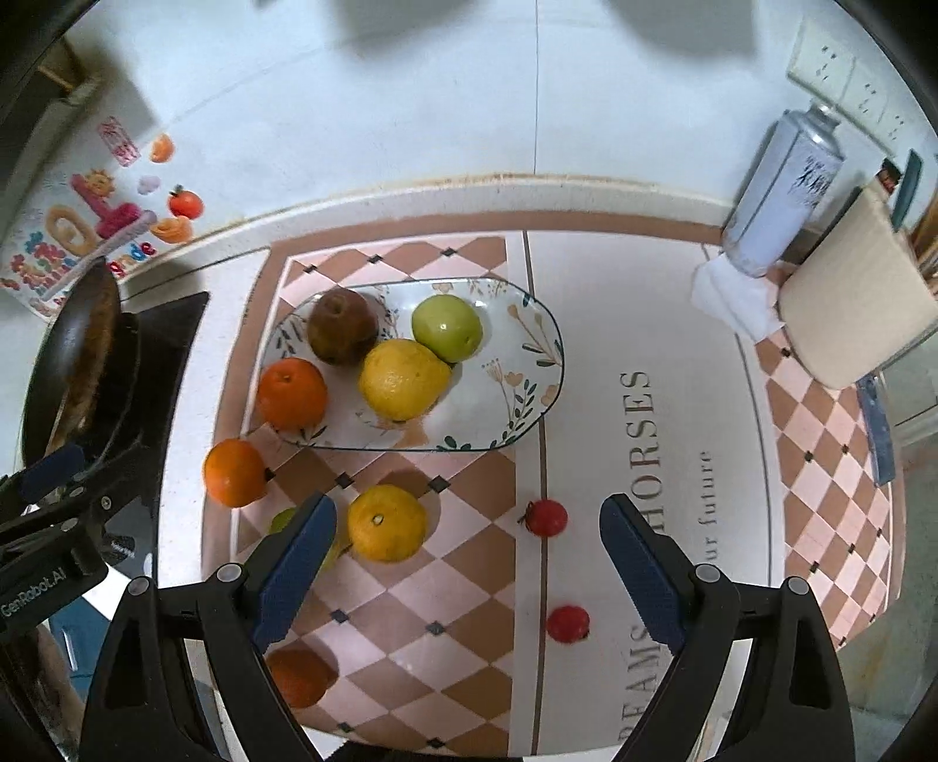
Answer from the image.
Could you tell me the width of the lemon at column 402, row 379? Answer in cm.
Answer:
around 6.1 cm
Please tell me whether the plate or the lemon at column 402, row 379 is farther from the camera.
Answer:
the plate
